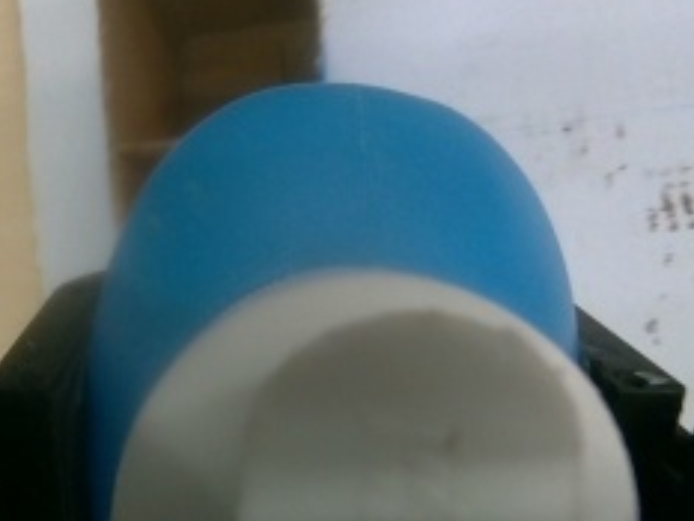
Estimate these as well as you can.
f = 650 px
Give me the depth of the surface at (284, 34).
43.8 centimetres.

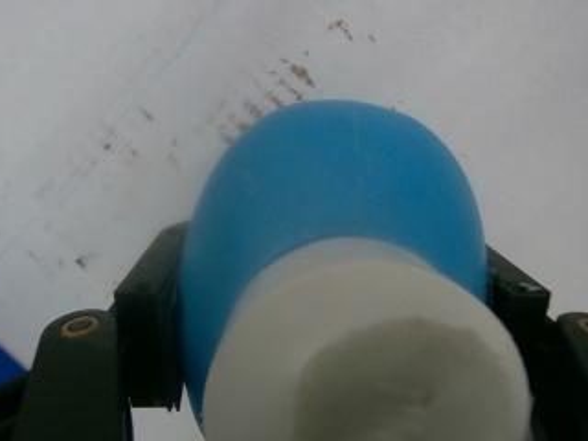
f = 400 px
Give me the depth of the surface at (151, 326).
7.6 centimetres.

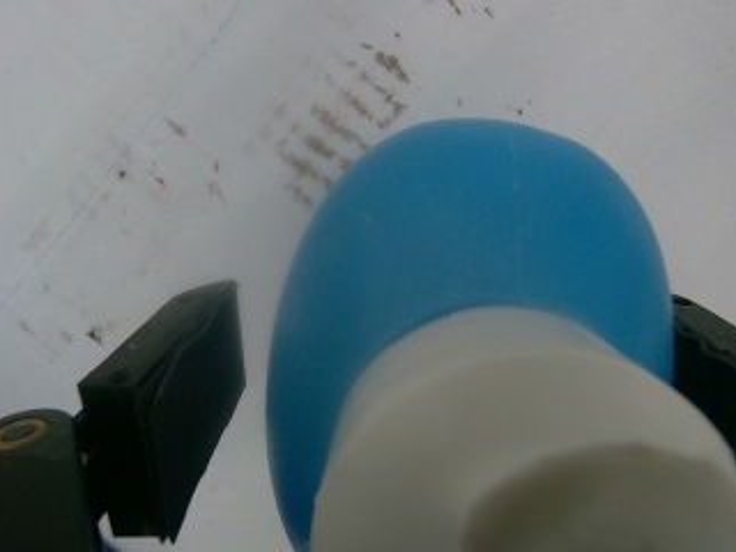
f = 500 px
Give me the depth of the surface at (295, 123).
21.1 centimetres.

